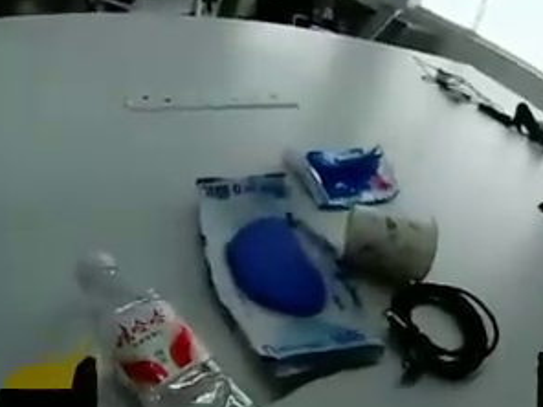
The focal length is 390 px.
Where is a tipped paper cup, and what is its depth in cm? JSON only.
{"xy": [395, 241], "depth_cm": 34.3}
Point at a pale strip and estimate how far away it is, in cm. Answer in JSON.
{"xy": [211, 103], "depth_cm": 57.3}
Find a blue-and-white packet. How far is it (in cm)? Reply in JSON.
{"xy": [345, 176], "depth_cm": 48.0}
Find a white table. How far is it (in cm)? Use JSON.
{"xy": [10, 204], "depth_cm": 28.9}
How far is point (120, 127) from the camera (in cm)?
44.7
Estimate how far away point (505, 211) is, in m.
0.58
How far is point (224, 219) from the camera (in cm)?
36.0
